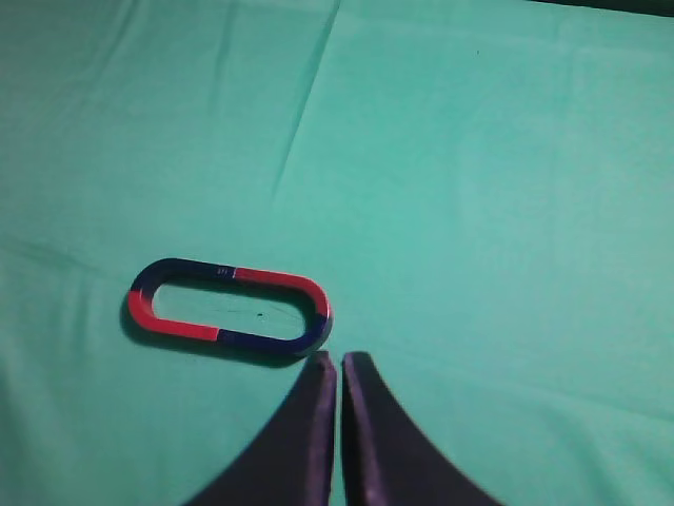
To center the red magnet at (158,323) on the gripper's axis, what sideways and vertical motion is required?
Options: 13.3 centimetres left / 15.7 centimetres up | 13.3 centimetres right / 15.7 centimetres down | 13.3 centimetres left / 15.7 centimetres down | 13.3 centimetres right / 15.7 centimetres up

13.3 centimetres left / 15.7 centimetres down

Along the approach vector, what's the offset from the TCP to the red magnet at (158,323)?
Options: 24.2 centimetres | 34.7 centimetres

24.2 centimetres

